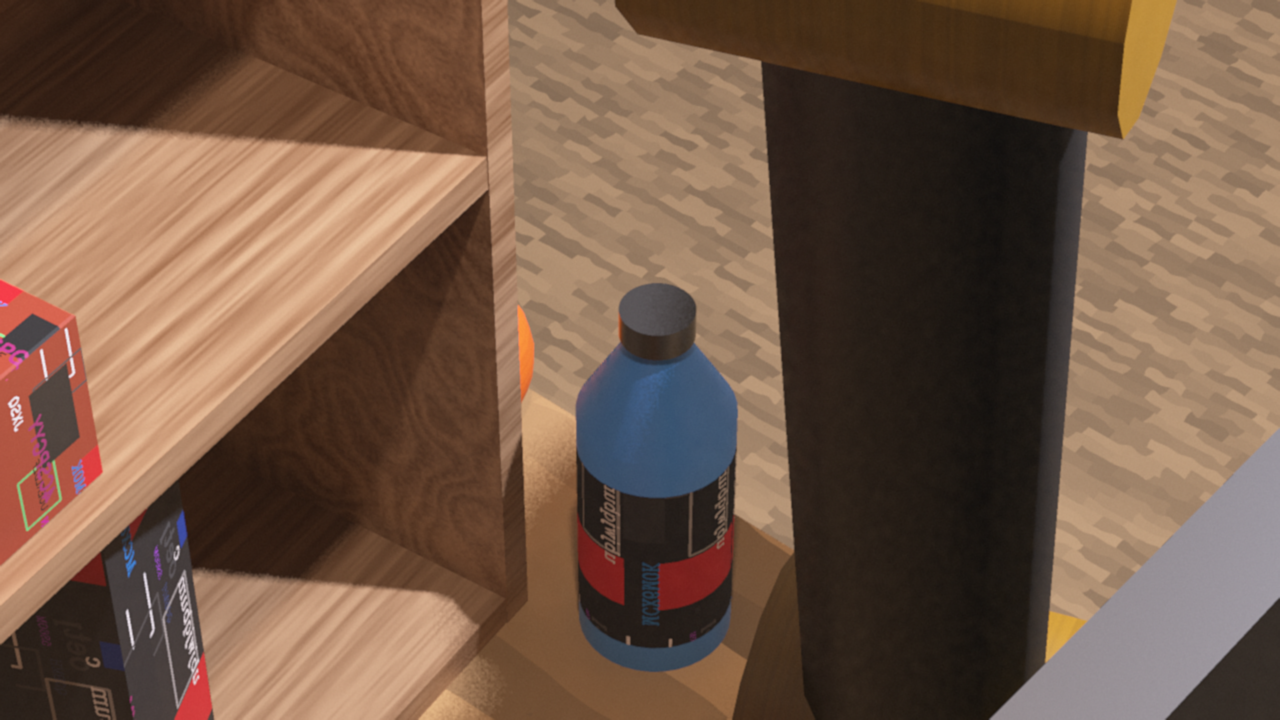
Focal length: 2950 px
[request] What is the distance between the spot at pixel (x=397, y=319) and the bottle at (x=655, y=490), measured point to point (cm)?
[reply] 12.2 cm
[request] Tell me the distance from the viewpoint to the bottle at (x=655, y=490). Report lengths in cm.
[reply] 115.3 cm
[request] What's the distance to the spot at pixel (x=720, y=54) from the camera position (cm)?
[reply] 257.6 cm
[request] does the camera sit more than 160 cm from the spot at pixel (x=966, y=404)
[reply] no
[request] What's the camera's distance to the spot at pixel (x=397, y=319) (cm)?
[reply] 116.2 cm
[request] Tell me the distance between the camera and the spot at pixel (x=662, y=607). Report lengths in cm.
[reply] 120.0 cm
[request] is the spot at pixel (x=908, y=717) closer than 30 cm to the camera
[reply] no
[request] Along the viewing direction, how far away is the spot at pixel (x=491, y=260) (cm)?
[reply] 110.7 cm
